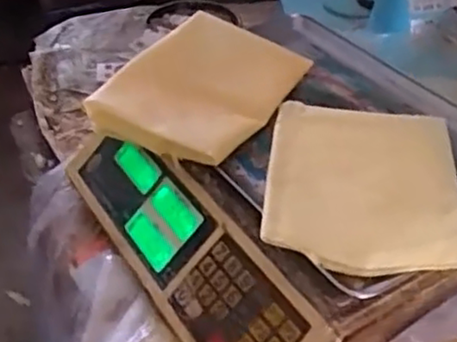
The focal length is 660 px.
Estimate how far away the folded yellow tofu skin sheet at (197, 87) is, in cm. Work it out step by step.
Opposite edges: (84, 107), (312, 63)
True span ≈ 22.4 cm
Span in the image = √((312 - 84)² + (107 - 63)²) = 232 px
Depth = focal length · true span / span in the image = 660 · 22.4 / 232 = 63.7 cm
